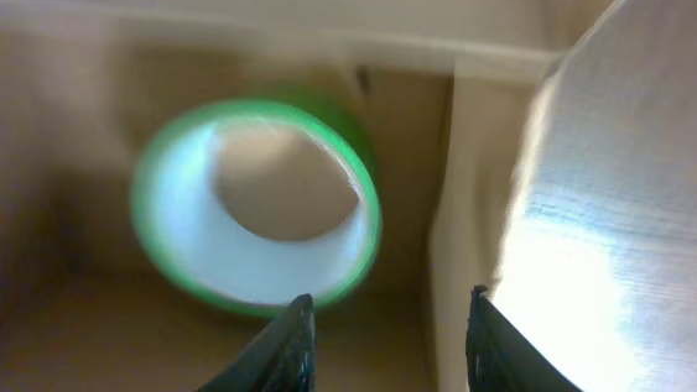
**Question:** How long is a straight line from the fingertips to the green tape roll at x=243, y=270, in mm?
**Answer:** 112

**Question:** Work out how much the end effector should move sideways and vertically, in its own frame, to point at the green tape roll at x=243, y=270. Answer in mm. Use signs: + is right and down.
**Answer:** -68, 47

